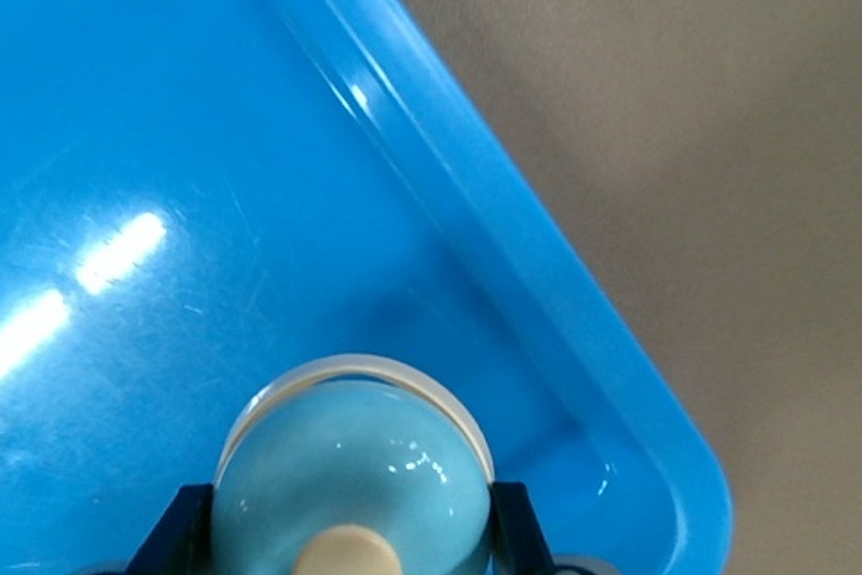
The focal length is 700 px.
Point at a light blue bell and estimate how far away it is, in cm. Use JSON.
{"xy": [353, 536], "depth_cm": 12.6}
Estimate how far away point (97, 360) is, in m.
0.20
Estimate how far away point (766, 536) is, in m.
0.21
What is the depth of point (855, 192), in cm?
18.6
